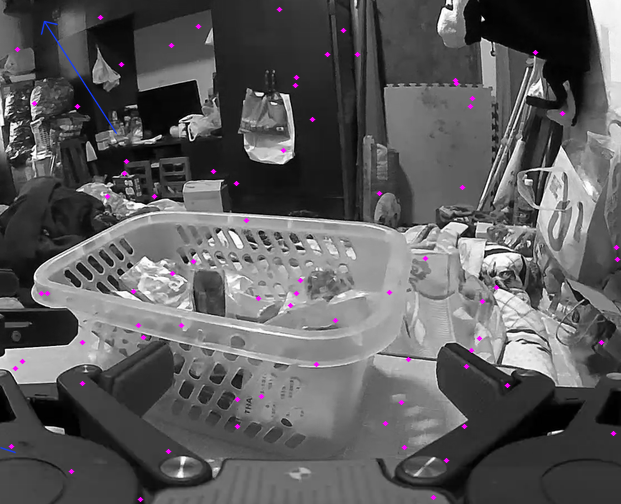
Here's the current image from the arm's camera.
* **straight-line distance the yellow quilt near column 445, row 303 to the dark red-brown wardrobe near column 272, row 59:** 2.01 metres.
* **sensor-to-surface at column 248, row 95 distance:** 2.42 metres.
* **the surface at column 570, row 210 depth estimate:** 0.80 metres.
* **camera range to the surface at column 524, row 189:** 0.84 metres.
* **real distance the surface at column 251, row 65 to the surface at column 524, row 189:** 2.04 metres.
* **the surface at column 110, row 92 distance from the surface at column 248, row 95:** 1.40 metres.
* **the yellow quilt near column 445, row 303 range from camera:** 0.87 metres.
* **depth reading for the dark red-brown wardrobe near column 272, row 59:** 2.33 metres.
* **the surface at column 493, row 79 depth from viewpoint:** 2.47 metres.
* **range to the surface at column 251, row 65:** 2.38 metres.
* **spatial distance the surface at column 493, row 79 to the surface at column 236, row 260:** 2.72 metres.
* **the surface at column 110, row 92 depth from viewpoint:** 2.94 metres.
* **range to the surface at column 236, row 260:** 0.42 metres.
